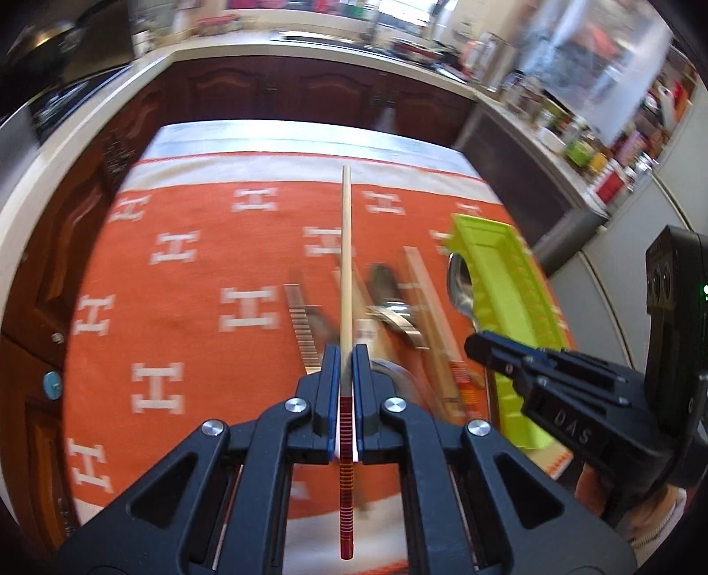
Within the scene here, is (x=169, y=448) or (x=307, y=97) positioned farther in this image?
(x=307, y=97)

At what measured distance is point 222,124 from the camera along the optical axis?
40.8 cm

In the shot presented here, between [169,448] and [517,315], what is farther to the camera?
[517,315]

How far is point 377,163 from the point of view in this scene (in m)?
0.425

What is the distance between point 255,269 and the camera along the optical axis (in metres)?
0.261

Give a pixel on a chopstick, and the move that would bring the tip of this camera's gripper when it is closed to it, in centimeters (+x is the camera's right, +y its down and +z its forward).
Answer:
(345,265), offset (0.0, -4.2, 1.5)

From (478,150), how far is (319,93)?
61.5 cm

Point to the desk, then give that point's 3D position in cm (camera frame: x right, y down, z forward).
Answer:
[177, 274], at (-16.8, -0.3, 23.3)

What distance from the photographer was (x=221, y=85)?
2.013 ft

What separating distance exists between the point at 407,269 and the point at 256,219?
183mm

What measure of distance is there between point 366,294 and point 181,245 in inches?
7.97

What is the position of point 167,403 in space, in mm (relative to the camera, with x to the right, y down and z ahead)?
(-146, 102, 169)

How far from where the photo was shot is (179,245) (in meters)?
0.251

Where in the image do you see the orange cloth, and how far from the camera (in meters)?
(146, 336), 0.192 meters

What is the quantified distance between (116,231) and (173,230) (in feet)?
0.274

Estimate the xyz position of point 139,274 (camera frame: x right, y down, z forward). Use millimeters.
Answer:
(-212, -4, 220)

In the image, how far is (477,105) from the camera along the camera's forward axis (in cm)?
81.4

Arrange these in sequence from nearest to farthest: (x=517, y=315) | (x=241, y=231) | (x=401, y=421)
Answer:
(x=401, y=421), (x=241, y=231), (x=517, y=315)

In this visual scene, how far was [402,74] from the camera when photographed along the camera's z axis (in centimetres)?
71.5

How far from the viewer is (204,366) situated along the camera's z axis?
0.646 ft
